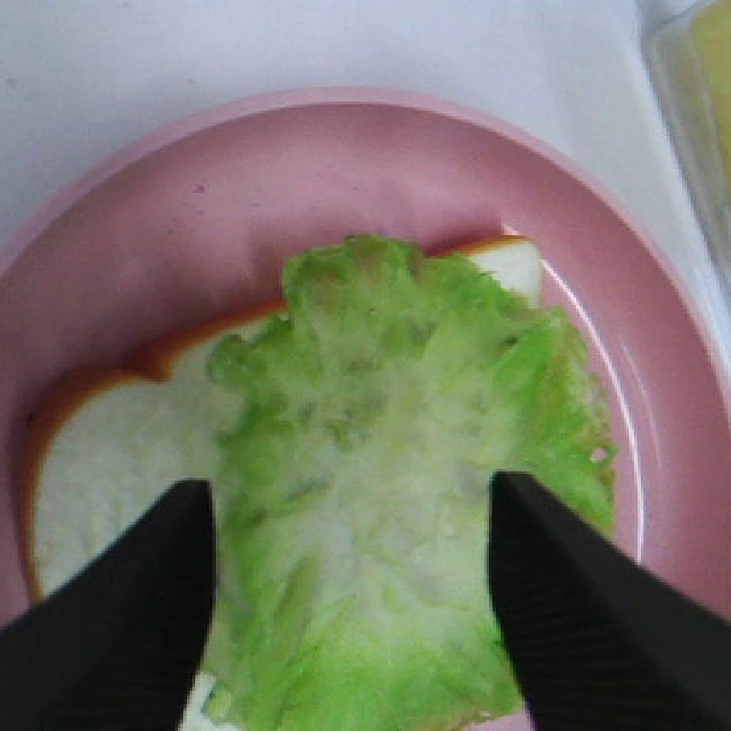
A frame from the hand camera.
I'm the arm. In my wrist camera, how far is the pink plate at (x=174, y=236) above or below where I'm pointing (cm)?
up: 3.3 centimeters

Estimate depth: the pink plate. In cm, please.
16.6 centimeters

Where is the pink plate left-right relative to the gripper fingers, and how far (cm)?
left: 3.7 centimeters

